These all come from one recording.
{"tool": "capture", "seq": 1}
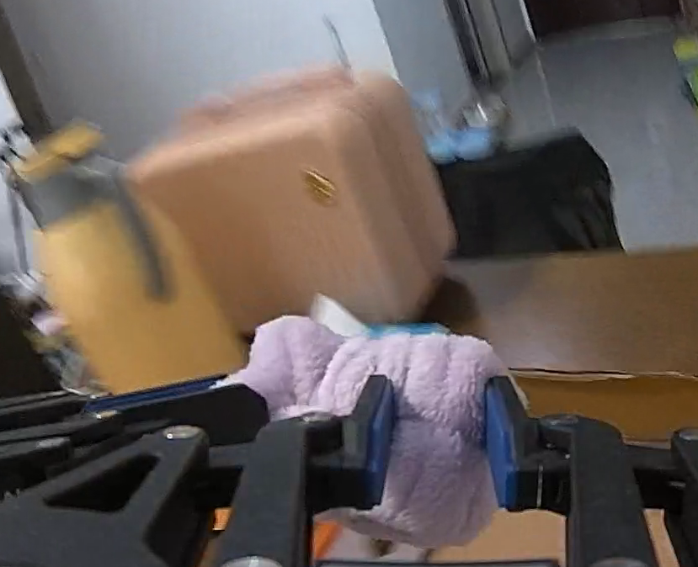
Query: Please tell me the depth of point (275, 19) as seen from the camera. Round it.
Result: Roughly 2.8 meters
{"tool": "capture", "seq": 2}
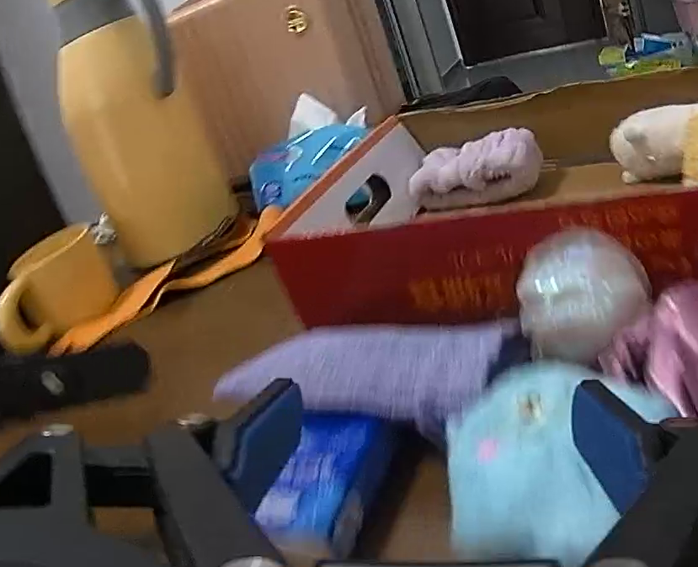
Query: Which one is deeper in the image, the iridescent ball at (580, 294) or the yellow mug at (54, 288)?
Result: The yellow mug
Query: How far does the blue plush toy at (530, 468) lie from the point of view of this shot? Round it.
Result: Roughly 0.2 meters
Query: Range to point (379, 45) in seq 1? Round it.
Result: Roughly 2.7 meters
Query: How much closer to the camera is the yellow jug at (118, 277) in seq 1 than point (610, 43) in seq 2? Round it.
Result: 3.5 meters
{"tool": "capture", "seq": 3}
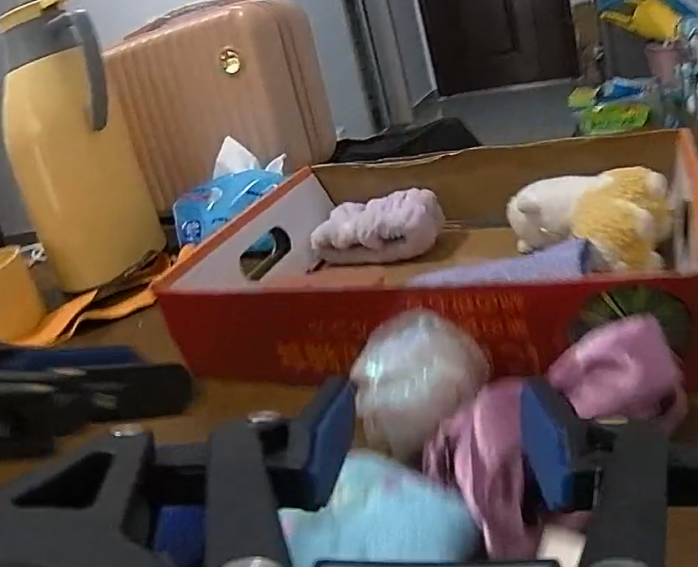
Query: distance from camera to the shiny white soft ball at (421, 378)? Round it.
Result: Roughly 0.3 meters
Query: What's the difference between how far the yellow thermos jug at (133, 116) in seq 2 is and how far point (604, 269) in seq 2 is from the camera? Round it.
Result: Roughly 0.3 meters
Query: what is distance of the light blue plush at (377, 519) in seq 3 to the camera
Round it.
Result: Roughly 0.2 meters
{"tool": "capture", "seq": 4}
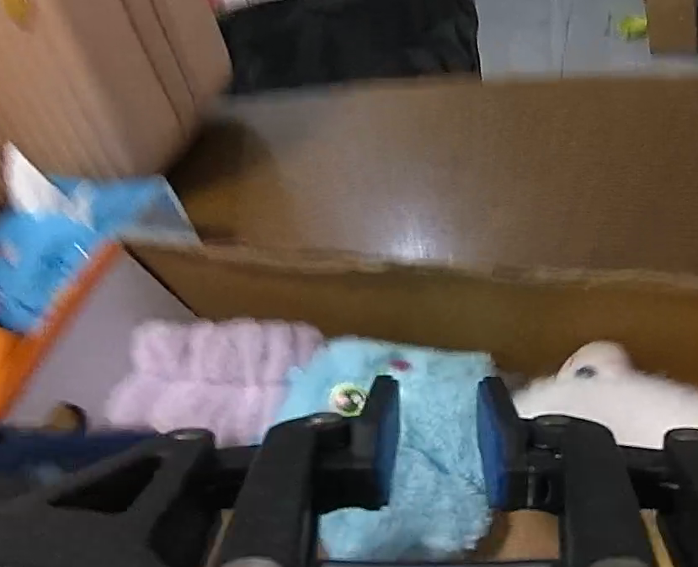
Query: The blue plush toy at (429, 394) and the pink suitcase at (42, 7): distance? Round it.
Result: Roughly 0.3 meters
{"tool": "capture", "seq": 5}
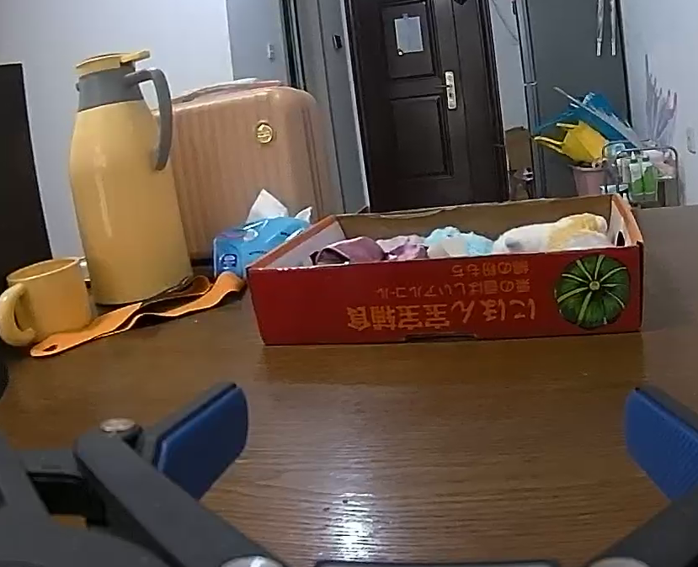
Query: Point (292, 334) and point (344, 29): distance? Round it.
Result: Roughly 4.8 meters
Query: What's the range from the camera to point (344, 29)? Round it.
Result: Roughly 4.8 meters
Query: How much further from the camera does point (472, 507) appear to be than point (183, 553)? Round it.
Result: Roughly 0.2 meters
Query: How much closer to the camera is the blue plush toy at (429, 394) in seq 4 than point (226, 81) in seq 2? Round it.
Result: 0.5 meters
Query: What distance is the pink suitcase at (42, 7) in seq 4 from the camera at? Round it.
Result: Roughly 0.3 meters
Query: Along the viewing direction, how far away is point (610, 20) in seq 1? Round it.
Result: Roughly 4.0 meters
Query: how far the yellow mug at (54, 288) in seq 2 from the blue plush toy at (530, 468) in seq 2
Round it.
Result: Roughly 0.5 meters
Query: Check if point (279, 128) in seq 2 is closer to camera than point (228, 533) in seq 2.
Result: No
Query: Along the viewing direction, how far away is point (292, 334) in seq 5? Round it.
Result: Roughly 0.5 meters
